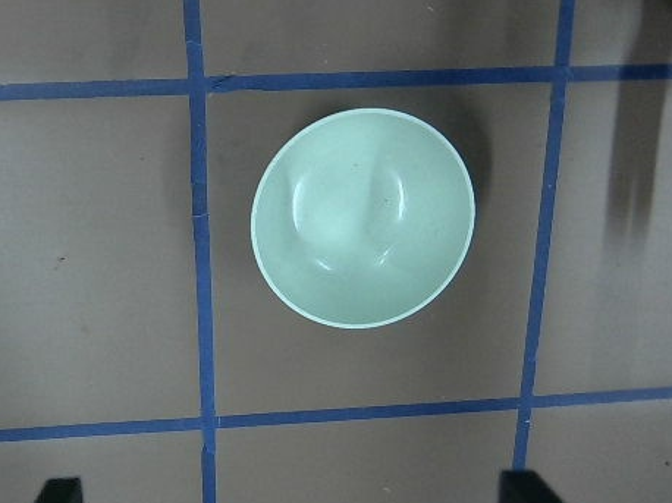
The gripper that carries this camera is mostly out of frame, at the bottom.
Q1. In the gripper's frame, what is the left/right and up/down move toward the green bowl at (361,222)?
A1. You'd move 0.071 m right and 0.039 m up.

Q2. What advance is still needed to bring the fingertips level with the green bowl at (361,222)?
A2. 0.304 m.

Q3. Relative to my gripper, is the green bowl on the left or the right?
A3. Pretty sure it's right.

